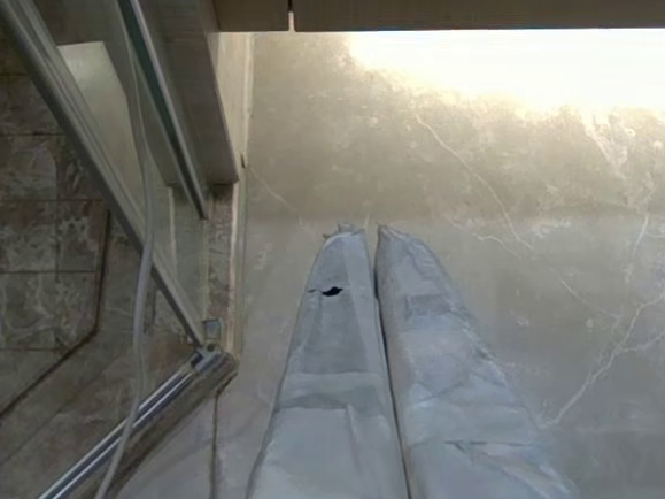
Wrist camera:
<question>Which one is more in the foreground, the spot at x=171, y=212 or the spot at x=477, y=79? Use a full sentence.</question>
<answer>For the spot at x=171, y=212 versus the spot at x=477, y=79, closer to the camera is the spot at x=171, y=212.</answer>
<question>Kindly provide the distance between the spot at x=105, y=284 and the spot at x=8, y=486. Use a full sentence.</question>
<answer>The distance of the spot at x=105, y=284 from the spot at x=8, y=486 is about 7.8 inches.</answer>
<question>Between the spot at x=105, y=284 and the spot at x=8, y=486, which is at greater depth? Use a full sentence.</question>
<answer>When the spot at x=105, y=284 and the spot at x=8, y=486 are compared by camera distance, the farther is the spot at x=105, y=284.</answer>
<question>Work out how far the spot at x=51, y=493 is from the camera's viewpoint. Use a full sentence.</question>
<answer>Seen from the camera, the spot at x=51, y=493 lies at a depth of 23.1 inches.</answer>
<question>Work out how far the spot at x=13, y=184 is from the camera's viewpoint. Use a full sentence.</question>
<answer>In camera coordinates, the spot at x=13, y=184 has a depth of 28.6 inches.</answer>
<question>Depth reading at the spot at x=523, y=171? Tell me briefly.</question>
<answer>The depth of the spot at x=523, y=171 is 30.3 inches.</answer>
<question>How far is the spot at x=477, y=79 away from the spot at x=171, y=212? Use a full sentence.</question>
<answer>The straight-line distance between the spot at x=477, y=79 and the spot at x=171, y=212 is 15.0 inches.</answer>
